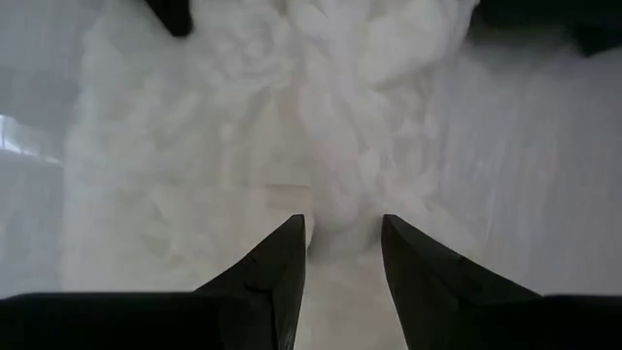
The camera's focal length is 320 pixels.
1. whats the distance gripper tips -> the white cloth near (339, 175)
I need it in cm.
6.9cm
